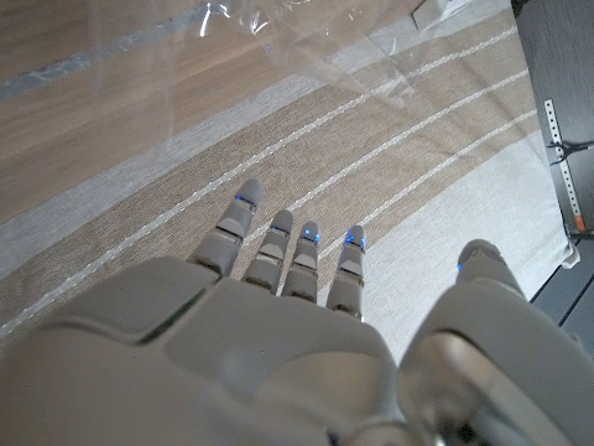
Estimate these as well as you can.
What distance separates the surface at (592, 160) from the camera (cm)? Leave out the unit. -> 157.4
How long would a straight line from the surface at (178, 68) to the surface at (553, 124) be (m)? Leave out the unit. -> 2.364
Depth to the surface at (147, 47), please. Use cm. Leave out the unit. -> 25.3
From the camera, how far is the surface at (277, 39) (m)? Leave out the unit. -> 0.376
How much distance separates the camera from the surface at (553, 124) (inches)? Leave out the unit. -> 66.4
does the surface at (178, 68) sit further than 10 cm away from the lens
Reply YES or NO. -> YES
